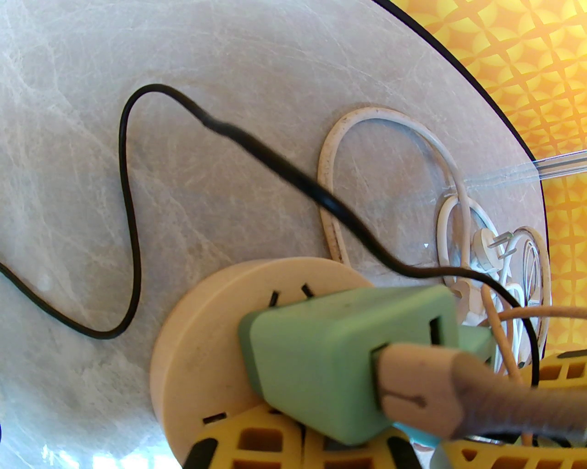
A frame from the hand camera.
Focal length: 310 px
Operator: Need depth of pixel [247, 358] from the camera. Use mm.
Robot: It's about 80mm away.
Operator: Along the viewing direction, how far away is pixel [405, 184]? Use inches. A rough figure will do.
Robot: About 7in from the camera.
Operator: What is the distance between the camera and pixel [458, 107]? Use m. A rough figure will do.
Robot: Somewhere near 0.25m.
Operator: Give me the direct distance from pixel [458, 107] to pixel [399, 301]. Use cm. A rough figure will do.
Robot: My estimate is 28cm.
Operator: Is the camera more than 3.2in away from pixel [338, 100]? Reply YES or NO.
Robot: YES
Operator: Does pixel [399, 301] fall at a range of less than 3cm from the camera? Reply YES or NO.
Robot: NO
